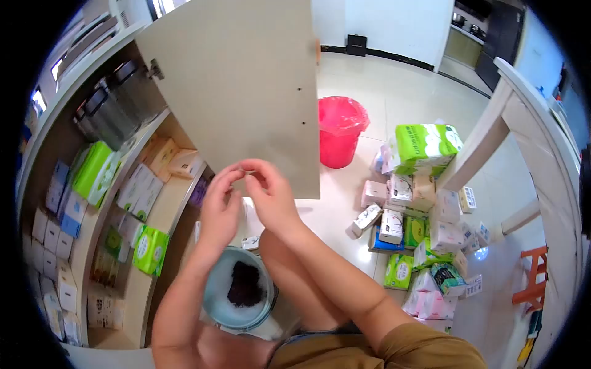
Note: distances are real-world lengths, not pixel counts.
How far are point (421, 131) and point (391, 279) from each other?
54.0cm

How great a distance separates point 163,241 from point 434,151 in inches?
34.17

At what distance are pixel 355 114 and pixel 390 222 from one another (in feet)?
1.540

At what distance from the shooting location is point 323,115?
828 mm

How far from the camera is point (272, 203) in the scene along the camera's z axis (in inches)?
10.03

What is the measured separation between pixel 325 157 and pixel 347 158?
0.100 meters

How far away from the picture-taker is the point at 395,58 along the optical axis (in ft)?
5.229

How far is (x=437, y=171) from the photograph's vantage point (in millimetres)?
590

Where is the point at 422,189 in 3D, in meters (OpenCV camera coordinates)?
(0.441, -0.010, 0.619)

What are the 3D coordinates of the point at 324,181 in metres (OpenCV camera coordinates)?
(0.092, -0.050, 0.944)

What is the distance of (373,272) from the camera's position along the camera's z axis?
2.239 ft

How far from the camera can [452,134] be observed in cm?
50.5

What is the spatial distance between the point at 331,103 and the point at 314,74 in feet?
1.726

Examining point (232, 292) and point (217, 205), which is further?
point (232, 292)

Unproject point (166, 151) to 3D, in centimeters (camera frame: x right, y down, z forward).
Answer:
(-47.1, -13.6, 50.5)

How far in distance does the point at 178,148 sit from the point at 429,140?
0.857 metres

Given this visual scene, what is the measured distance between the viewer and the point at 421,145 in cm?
51.2

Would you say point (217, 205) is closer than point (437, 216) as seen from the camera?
Yes

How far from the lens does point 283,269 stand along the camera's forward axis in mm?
324

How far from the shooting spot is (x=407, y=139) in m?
0.532
